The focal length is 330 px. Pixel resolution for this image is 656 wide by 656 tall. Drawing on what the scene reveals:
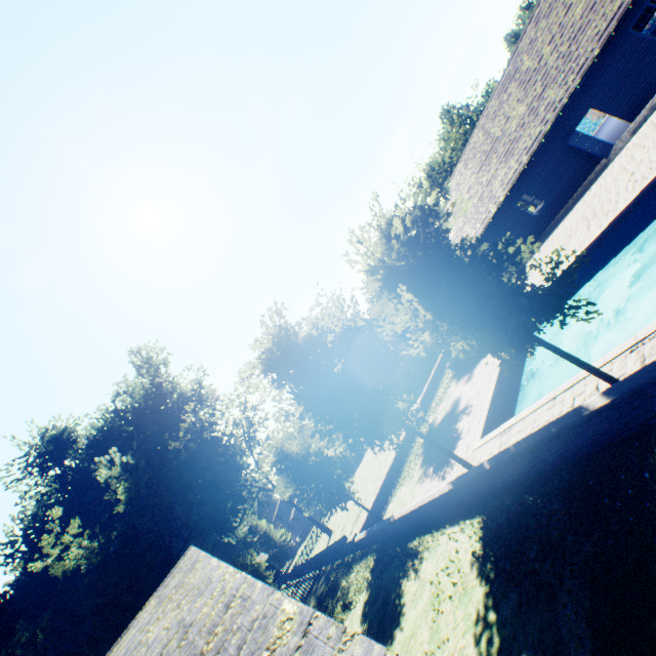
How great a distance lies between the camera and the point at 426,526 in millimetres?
12086

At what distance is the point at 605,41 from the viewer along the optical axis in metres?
16.0

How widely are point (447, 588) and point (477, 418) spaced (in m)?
6.71

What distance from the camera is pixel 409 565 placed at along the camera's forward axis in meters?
11.6

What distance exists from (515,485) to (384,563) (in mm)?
8554

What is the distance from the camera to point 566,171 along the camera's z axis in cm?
1986

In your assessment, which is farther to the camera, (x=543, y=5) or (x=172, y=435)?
(x=172, y=435)

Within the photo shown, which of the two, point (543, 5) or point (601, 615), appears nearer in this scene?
point (601, 615)

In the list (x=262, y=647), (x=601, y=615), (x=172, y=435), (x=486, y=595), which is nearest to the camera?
(x=262, y=647)

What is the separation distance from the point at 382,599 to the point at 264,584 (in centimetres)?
1242

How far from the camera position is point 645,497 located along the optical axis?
4.99 metres

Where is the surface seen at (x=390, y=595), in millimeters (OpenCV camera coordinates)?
(2219, 9553, 11734)

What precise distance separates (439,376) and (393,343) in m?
18.2

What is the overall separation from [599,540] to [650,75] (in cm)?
2228

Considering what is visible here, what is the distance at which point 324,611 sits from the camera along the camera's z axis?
18.9 m

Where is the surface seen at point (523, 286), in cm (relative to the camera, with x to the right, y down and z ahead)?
(388, -82, 651)

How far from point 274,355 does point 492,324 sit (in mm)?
7735

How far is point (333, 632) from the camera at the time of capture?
1.75 meters

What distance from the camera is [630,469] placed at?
5.43 metres

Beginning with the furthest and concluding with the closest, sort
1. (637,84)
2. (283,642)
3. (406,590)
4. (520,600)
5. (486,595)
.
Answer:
1. (637,84)
2. (406,590)
3. (486,595)
4. (520,600)
5. (283,642)

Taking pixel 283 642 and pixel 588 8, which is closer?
pixel 283 642

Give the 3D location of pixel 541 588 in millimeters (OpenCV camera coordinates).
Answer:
(3752, 4579, 5758)

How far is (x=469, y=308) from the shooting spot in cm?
587
